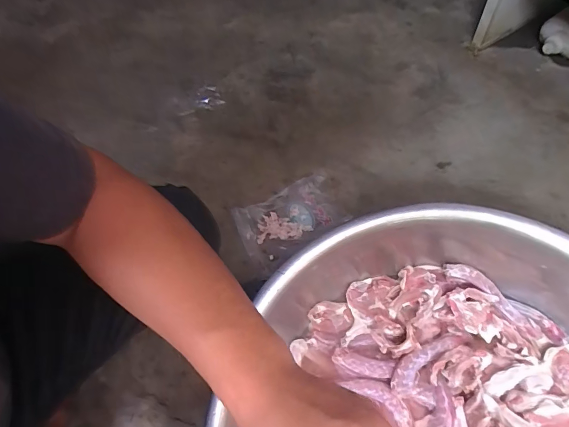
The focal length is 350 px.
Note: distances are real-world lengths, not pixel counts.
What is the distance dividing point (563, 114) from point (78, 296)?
4.492 feet

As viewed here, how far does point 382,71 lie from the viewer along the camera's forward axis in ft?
3.925

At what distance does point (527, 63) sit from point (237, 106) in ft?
3.314

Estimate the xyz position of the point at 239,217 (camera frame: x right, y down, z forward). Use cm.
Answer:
(-11.5, 1.1, 90.7)

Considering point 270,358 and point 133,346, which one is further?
point 133,346

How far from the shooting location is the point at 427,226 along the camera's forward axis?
664 millimetres

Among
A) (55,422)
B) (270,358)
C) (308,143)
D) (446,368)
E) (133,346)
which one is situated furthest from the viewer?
(308,143)

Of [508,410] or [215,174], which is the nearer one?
[508,410]

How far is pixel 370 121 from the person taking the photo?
3.452ft

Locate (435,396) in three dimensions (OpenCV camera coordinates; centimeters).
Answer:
(28.2, 34.1, 65.0)

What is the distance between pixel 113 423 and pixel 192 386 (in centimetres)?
18.1

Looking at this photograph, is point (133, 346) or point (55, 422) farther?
point (133, 346)

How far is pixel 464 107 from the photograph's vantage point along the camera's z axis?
1.095 meters

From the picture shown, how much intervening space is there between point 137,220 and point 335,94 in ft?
3.486

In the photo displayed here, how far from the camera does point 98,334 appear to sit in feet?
1.503

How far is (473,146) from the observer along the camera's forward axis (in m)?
1.021

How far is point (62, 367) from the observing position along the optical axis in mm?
453

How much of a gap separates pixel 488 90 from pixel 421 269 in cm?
74.4

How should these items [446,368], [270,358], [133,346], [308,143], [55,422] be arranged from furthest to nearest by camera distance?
[308,143] > [133,346] > [446,368] > [55,422] > [270,358]

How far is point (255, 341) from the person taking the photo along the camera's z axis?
25.1cm

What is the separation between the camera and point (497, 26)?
48.85 inches

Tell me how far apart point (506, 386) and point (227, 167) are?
2.688 ft

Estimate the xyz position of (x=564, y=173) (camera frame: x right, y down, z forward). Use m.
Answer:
(0.773, -0.111, 0.967)
